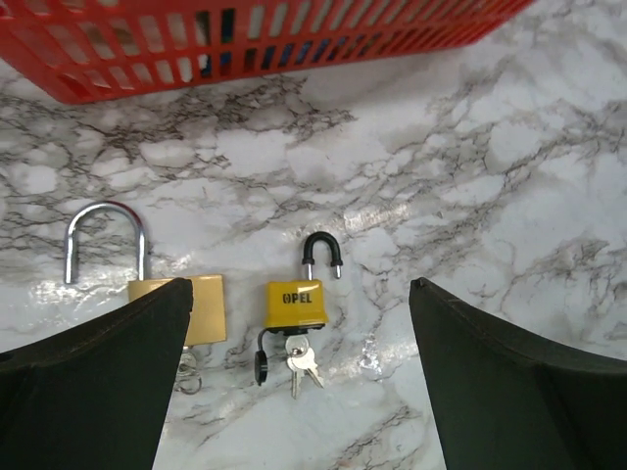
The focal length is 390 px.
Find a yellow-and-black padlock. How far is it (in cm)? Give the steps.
Location: (297, 312)
Endpoints: (267, 301), (327, 317)
Apparent size = sqrt((327 - 267)^2 + (317 - 301)^2) = 62 px
Physical size ≈ 4.8 cm
Depth = focal length * physical size / apparent size = 390 * 4.8 / 62 = 30.2 cm
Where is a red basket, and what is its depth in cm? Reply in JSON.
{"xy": [88, 51], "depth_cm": 21.8}
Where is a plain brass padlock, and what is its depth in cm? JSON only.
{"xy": [208, 318], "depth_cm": 28.2}
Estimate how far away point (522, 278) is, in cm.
37.6
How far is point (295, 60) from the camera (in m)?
0.31
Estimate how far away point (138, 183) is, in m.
0.29
